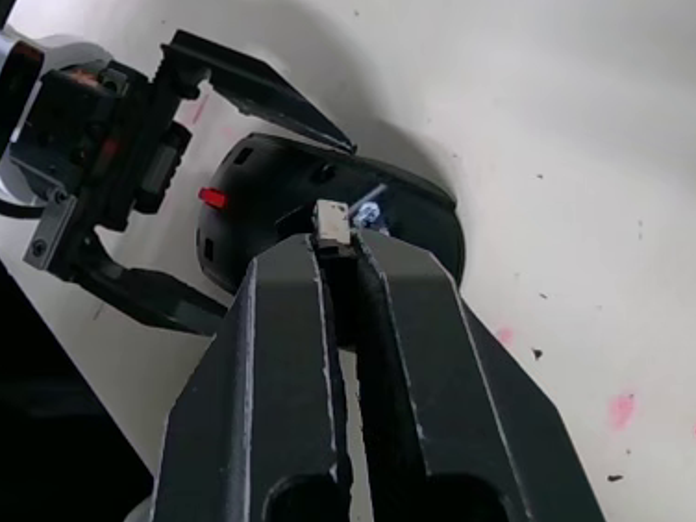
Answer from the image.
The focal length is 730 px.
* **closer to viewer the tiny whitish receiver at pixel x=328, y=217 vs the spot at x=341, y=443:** the spot at x=341, y=443
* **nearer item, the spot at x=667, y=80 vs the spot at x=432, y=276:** the spot at x=432, y=276
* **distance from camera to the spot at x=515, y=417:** 2.7 inches
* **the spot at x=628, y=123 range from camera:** 7.7 inches
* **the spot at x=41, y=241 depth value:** 9.1 inches
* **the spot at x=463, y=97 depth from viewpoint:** 9.0 inches
